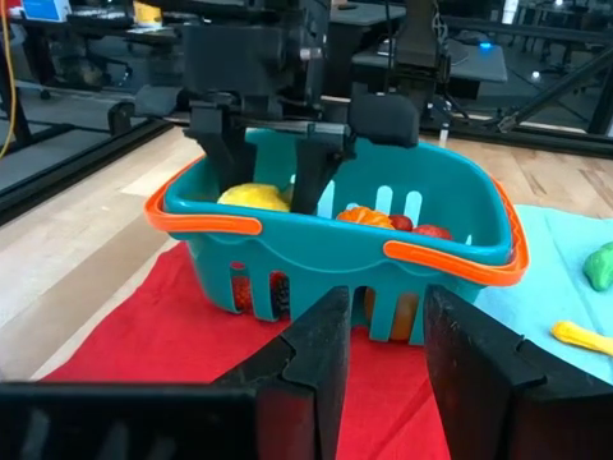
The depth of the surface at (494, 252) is 22.0 centimetres.
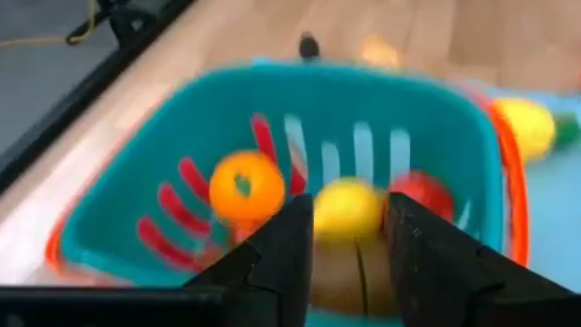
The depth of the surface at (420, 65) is 40.9 centimetres.
